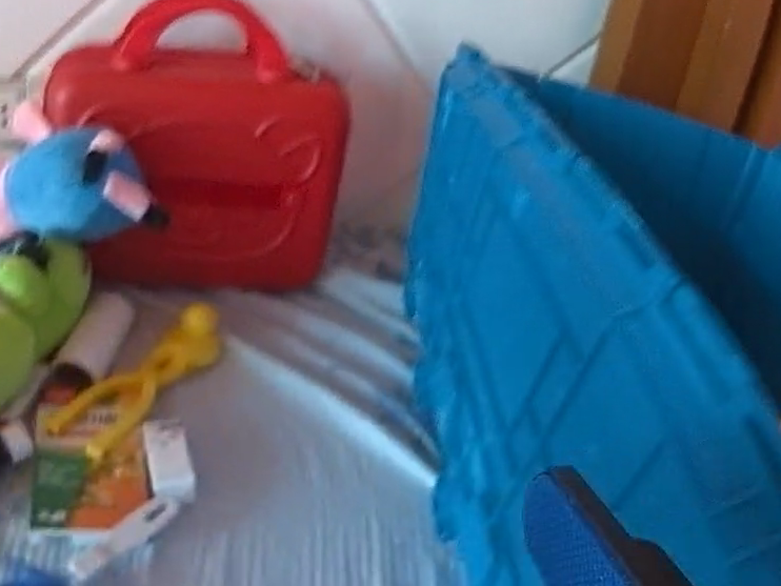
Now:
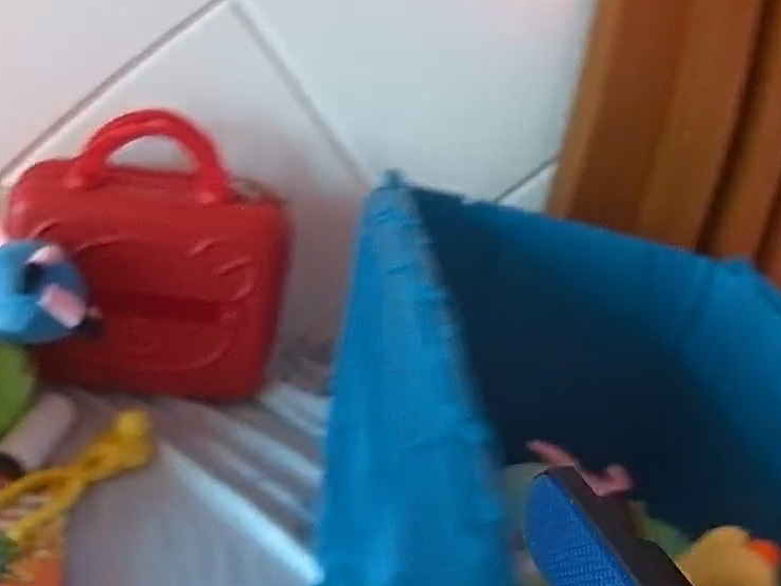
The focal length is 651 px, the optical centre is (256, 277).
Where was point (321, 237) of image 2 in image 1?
[368, 116]
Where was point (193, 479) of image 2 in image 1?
[268, 373]
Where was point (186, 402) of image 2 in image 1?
[244, 294]
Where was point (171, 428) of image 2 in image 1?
[235, 322]
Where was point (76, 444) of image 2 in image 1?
[140, 347]
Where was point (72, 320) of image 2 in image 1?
[137, 210]
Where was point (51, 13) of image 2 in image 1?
out of view
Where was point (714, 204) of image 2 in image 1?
[745, 95]
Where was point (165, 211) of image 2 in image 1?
[224, 91]
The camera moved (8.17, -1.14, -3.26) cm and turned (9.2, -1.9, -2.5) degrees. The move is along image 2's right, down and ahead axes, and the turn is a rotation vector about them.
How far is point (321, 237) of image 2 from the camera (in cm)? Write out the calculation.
In image 1: (368, 116)
Lens distortion: small
With the camera's turn undone = (368, 116) rotated by (-9.2, 1.9, 2.5) degrees = (392, 228)
Shift in x = 392 - 321 = 71 px
Pixels from centre = 392 - 256 = 136 px
Depth = (focal length * move right - pixels from centre * move ahead) / shift = (651 * 8.17 - 136 * (-3.26)) / 71 = (5318.67 - (-443.36)) / 71 = 5762.03 / 71 = 81.2 cm
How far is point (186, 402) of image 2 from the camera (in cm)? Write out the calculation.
In image 1: (244, 294)
Lens distortion: small
With the camera's turn undone = (244, 294) rotated by (-9.2, 1.9, 2.5) degrees = (263, 400)
Shift in x = 263 - 186 = 77 px
Pixels from centre = 263 - 256 = 7 px
Depth = (focal length * move right - pixels from centre * move ahead) / shift = (651 * 8.17 - 7 * (-3.26)) / 77 = (5318.67 - (-22.82)) / 77 = 5341.49 / 77 = 69.4 cm
